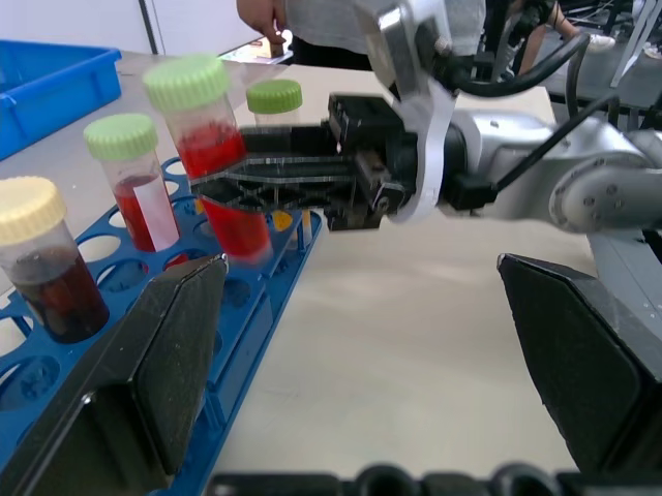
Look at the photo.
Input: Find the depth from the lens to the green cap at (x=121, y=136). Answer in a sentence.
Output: The camera is separated from the green cap at (x=121, y=136) by 0.20 m.
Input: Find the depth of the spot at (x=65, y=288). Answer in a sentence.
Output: The camera is separated from the spot at (x=65, y=288) by 0.18 m.
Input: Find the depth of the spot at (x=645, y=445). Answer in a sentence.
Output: The camera is separated from the spot at (x=645, y=445) by 0.06 m.
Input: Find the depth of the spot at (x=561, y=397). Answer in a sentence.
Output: The camera is separated from the spot at (x=561, y=397) by 0.08 m.
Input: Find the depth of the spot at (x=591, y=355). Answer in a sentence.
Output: The camera is separated from the spot at (x=591, y=355) by 0.07 m.
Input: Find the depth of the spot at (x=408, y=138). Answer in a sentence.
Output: The camera is separated from the spot at (x=408, y=138) by 0.19 m.
